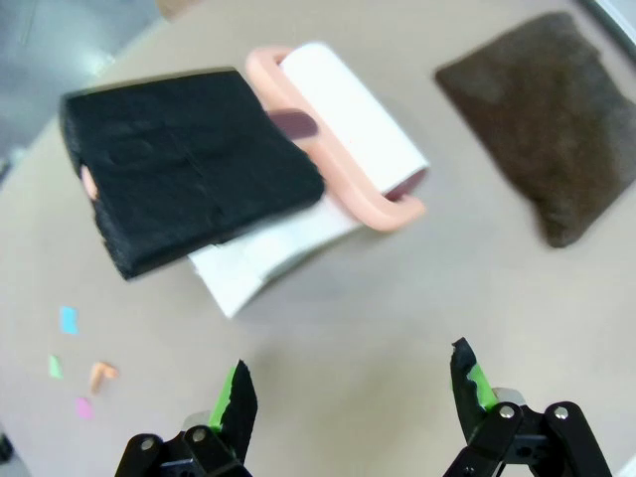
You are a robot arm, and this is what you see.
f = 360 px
How far is the black block at (190,190) from me, looking through this camera? Tell me briefly.
=> That's 11.7 centimetres.
What's the straight distance from the spot at (40,389) over to the black block at (190,190)? Tell me briefly.
=> I'd say 29.8 centimetres.
Could you check which is nearer to the camera, the pink-framed lint roller at (348,139) or the spot at (344,335)? Tell me briefly.
=> The pink-framed lint roller at (348,139), it seems.
How big is the depth gap between the spot at (603,335) and the spot at (223,240)? Tell me briefly.
=> Looks like 8.9 centimetres.
